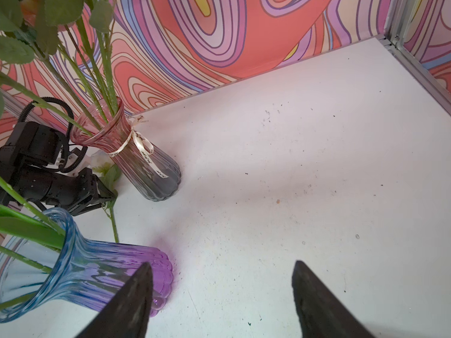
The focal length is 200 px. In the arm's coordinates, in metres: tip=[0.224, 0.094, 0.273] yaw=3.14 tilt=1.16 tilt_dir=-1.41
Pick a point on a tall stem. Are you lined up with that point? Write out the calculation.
Tall stem: at (22, 298)
Where the gripper would land if it went straight down: (279, 307)
Offset right in the picture ≈ -0.206 m
Offset up in the picture ≈ 0.001 m
Picture right, in the arm's axes = (cos(yaw), sin(yaw)) = (cos(3.14), sin(3.14)) = (-1.000, 0.002)
Picture up, in the arm's axes = (-sin(yaw), cos(yaw)) = (-0.002, -1.000)
Move = offset right × picture right + offset up × picture up = -0.206 × (-1.000, 0.002) + 0.001 × (-0.002, -1.000) = (0.206, -0.001) m
Goal = tip + move = (0.224, 0.094) + (0.206, -0.001) = (0.430, 0.093) m
Distance to move = √(0.206² + (-0.001)²) = 0.206 m
Lined up (within 0.02 m)? 0.206 ≥ 0.02, so no
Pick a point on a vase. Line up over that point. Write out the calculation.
Vase: at (93, 267)
Where the gripper would land if it went straight down: (279, 307)
Offset right in the picture ≈ -0.189 m
Offset up in the picture ≈ 0.034 m
Picture right, in the arm's axes = (cos(yaw), sin(yaw)) = (cos(3.14), sin(3.14)) = (-1.000, 0.002)
Picture up, in the arm's axes = (-sin(yaw), cos(yaw)) = (-0.002, -1.000)
Move = offset right × picture right + offset up × picture up = -0.189 × (-1.000, 0.002) + 0.034 × (-0.002, -1.000) = (0.189, -0.034) m
Goal = tip + move = (0.224, 0.094) + (0.189, -0.034) = (0.413, 0.060) m
Distance to move = √(0.189² + (-0.034)²) = 0.192 m
Lined up to begin with (within 0.02 m)? 0.192 ≥ 0.02, so no
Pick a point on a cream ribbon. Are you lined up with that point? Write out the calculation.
Cream ribbon: at (141, 142)
Where the gripper would land if it went straight down: (279, 307)
Offset right in the picture ≈ -0.183 m
Offset up in the picture ≈ 0.226 m
Picture right, in the arm's axes = (cos(yaw), sin(yaw)) = (cos(3.14), sin(3.14)) = (-1.000, 0.002)
Picture up, in the arm's axes = (-sin(yaw), cos(yaw)) = (-0.002, -1.000)
Move = offset right × picture right + offset up × picture up = -0.183 × (-1.000, 0.002) + 0.226 × (-0.002, -1.000) = (0.183, -0.226) m
Goal = tip + move = (0.224, 0.094) + (0.183, -0.226) = (0.407, -0.132) m
Distance to move = √(0.183² + (-0.226)²) = 0.291 m
Lined up (within 0.02 m)? 0.291 ≥ 0.02, so no
